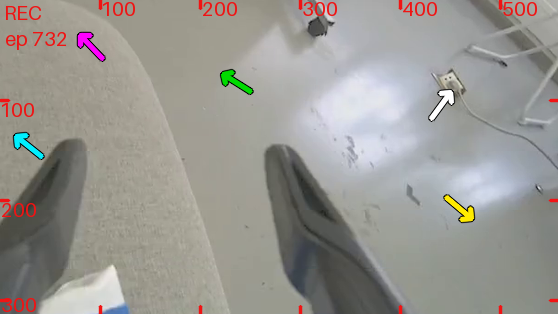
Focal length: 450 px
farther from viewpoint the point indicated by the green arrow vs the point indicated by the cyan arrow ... the point indicated by the green arrow
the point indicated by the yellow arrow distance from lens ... 1.5 metres
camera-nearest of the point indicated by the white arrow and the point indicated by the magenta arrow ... the point indicated by the magenta arrow
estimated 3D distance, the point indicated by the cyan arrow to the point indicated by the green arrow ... 0.8 metres
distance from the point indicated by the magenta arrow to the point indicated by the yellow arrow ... 1.3 metres
